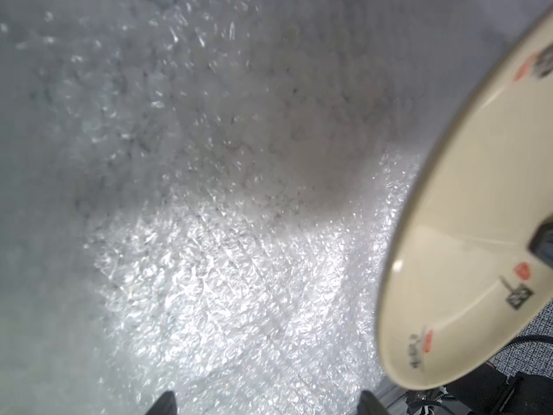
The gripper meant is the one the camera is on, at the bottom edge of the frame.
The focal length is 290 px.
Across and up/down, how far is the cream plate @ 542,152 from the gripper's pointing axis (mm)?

You'd move 113 millimetres to the right and 64 millimetres up.

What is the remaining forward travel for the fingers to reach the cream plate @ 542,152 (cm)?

6 centimetres ahead.

